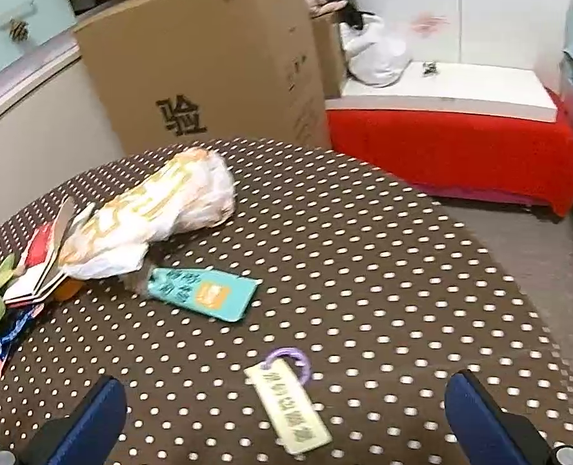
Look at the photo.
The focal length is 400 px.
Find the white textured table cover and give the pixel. I can't spot any white textured table cover.
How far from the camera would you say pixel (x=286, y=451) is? 158 mm.
